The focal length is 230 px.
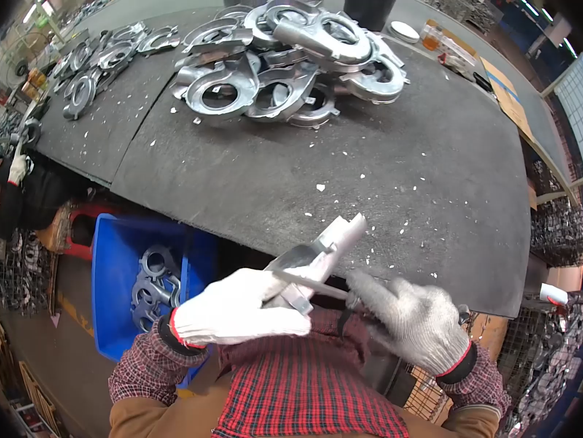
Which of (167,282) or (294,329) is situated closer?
(294,329)

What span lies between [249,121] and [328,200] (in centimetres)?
24.1

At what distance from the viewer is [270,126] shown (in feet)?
1.47

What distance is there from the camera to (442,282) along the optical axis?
40.0 centimetres

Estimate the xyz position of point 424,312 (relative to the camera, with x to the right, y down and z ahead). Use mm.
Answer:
(142, 99, 194)

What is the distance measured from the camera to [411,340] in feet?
0.62

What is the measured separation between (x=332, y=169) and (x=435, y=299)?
0.31 metres

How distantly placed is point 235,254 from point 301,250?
0.42 meters

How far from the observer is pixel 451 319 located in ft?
0.63

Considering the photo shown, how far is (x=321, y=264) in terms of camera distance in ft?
0.76

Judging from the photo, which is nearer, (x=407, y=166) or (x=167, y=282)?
(x=407, y=166)

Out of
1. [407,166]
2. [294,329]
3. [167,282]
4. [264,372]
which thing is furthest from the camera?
[167,282]

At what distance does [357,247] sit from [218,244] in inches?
17.63

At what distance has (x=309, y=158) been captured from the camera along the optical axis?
1.435 ft

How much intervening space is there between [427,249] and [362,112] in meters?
0.34

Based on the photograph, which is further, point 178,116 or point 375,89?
point 178,116

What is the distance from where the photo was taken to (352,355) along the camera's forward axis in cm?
44.5

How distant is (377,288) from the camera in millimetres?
211

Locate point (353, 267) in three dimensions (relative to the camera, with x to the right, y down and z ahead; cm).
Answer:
(11.4, 8.8, 39.8)

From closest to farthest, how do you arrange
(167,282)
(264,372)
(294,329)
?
(294,329) → (264,372) → (167,282)

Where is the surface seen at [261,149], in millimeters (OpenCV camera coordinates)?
(-59, -140, 437)

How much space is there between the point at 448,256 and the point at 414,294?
285 mm

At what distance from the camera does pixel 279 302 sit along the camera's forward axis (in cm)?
22.1
